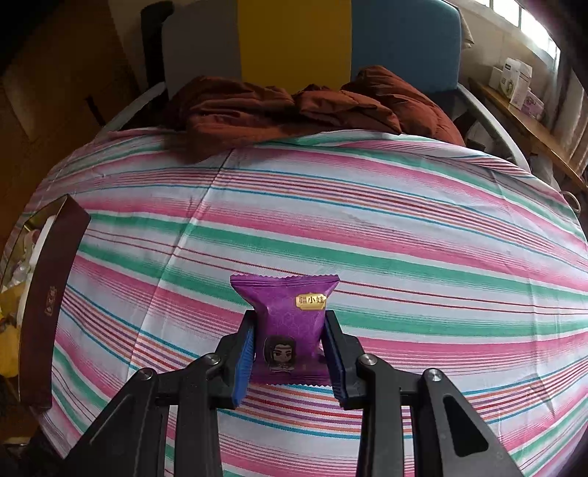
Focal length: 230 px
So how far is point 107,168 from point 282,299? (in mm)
406 millimetres.

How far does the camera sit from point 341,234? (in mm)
179 millimetres.

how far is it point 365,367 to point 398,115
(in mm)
432 millimetres.

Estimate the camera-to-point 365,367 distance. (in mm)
73 millimetres.

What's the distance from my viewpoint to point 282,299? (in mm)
105 millimetres.

